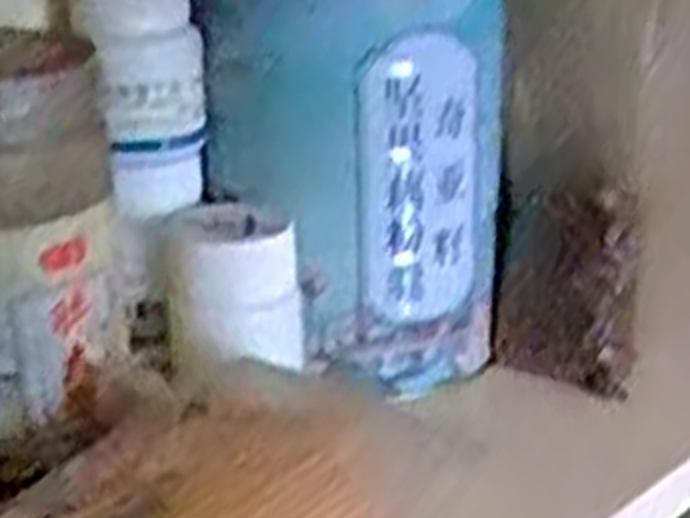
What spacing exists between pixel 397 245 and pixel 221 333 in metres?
0.066

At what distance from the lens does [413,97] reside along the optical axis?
44.7 centimetres

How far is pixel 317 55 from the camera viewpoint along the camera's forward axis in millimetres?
437

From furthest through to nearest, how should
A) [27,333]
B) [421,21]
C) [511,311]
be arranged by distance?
[511,311] → [421,21] → [27,333]

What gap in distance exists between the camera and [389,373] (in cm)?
47.5

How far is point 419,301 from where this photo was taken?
472 mm

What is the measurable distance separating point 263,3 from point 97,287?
9.6cm

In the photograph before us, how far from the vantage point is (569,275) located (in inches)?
18.74

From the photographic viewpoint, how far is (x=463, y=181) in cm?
46.6

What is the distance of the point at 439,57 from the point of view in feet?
1.477

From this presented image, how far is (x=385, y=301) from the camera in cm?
46.8

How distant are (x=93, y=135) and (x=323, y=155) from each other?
0.072 metres

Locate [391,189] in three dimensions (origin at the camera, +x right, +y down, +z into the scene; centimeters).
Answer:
(1.4, -2.2, 45.7)

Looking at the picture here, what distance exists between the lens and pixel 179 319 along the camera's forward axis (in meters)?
0.444

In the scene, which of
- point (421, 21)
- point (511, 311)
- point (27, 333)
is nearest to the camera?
point (27, 333)

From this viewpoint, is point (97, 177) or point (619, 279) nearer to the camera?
point (97, 177)

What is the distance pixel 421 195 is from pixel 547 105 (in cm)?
5.5

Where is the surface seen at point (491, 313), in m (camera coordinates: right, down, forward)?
(0.049, 0.018, 0.493)

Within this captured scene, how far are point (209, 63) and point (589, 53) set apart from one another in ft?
0.389

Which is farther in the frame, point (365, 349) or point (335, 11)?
point (365, 349)

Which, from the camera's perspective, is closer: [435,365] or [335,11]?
[335,11]

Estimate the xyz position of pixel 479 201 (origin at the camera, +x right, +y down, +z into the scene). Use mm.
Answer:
(43, -19, 474)

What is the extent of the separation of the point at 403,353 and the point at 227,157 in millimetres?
82
